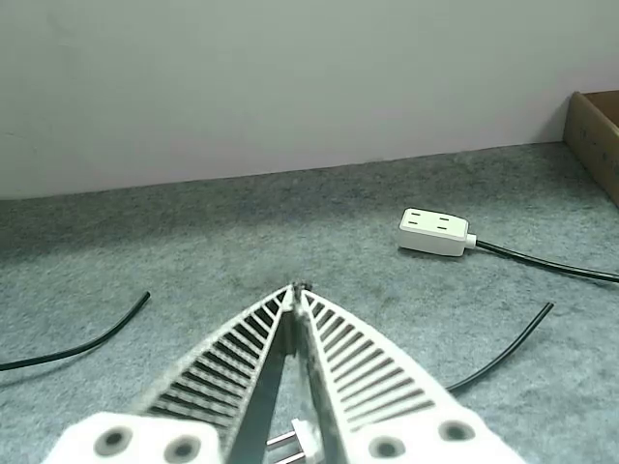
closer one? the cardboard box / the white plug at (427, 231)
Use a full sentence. Measured from the camera, the closer of the cardboard box and the white plug at (427, 231) is the white plug.
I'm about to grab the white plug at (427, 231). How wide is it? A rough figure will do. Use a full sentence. To grasp the white plug at (427, 231), the gripper must open about 32 mm.
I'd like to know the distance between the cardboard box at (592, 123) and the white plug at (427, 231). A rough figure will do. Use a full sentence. The 3D distance between the cardboard box at (592, 123) and the white plug at (427, 231) comes to 197 mm.
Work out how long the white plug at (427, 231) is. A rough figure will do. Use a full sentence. The longest side of the white plug at (427, 231) is approximately 56 mm.
